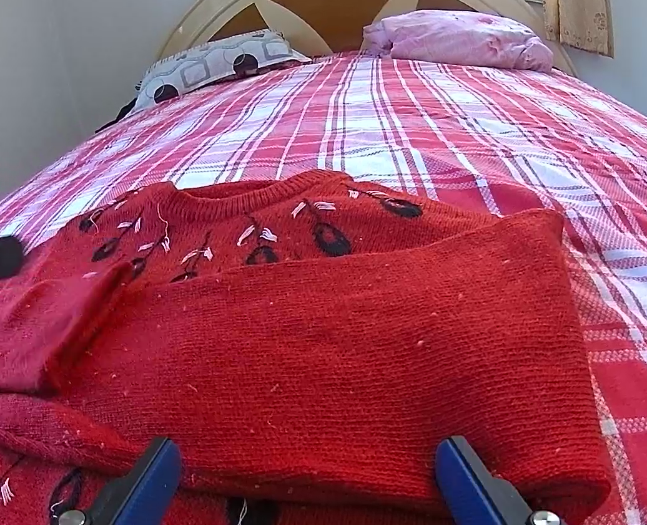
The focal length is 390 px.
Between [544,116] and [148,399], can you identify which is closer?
[148,399]

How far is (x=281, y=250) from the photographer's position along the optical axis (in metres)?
0.216

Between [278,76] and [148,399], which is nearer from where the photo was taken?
[148,399]

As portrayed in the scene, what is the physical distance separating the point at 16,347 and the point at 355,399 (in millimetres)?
191

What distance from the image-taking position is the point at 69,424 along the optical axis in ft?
0.399

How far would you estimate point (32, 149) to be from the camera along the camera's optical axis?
4.573 feet

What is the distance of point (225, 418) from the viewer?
0.123 meters

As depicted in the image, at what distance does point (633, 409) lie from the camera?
10.6cm

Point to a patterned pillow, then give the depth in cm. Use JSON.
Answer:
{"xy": [221, 63], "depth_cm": 110.5}

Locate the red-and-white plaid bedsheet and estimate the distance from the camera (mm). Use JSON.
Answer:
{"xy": [489, 119], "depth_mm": 437}

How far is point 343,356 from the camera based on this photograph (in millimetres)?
137

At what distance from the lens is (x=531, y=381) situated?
0.111m

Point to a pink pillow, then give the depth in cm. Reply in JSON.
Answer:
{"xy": [459, 38], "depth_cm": 94.0}

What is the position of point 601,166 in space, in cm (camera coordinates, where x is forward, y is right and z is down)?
(30.2, 27.6, -11.2)

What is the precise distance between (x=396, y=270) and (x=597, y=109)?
0.692 m

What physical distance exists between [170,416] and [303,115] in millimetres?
476

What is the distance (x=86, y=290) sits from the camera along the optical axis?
0.656 feet

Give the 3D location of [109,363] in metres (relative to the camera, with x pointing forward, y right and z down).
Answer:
(0.155, -0.101, 0.044)

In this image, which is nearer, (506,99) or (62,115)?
(506,99)

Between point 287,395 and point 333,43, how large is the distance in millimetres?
1600
